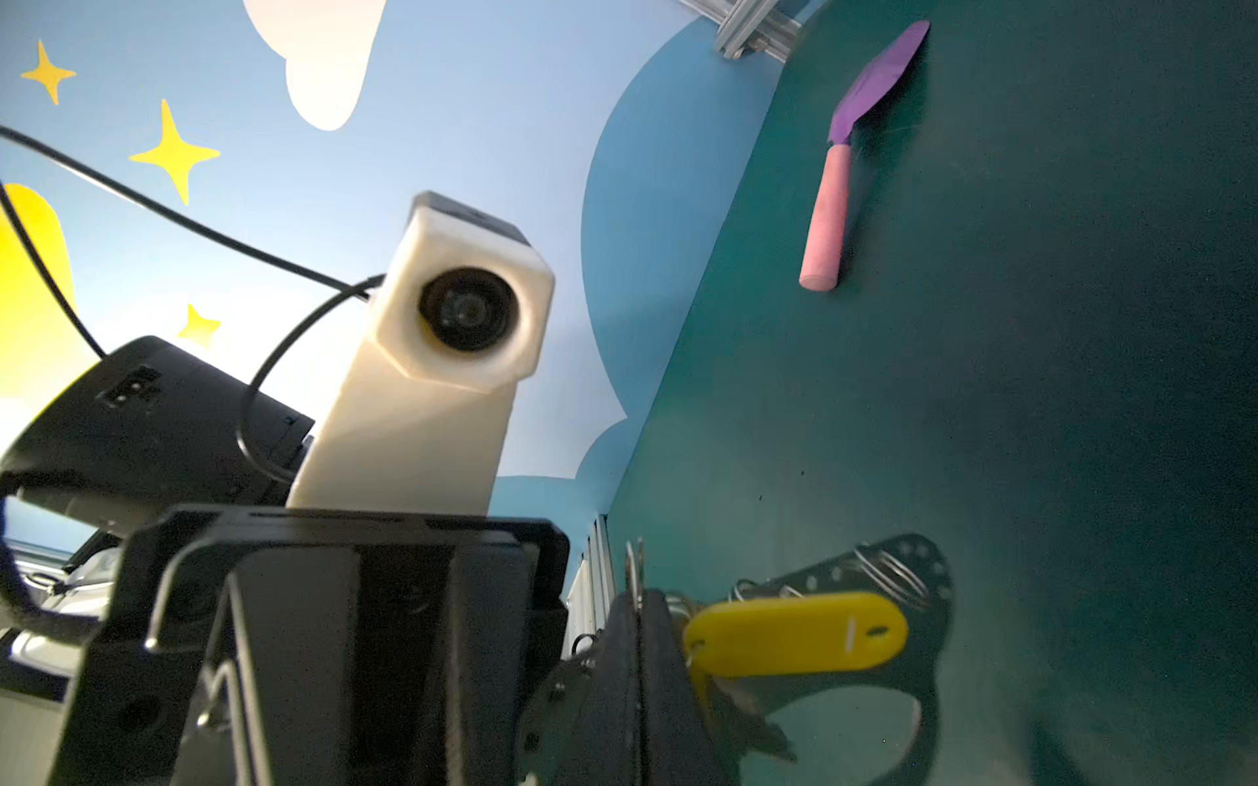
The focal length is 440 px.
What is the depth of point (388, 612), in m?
0.094
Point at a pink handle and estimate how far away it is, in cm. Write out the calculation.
Pixel: (819, 276)
Opposite edges: (816, 290), (843, 144)
Apparent size = √((843 − 816)² + (290 − 144)²) = 148 px
True size ≈ 10.5 cm
Depth = focal length × true size / apparent size = 440 × 10.5 / 148 = 31.2 cm
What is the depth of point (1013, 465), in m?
0.173
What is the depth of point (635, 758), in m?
0.060
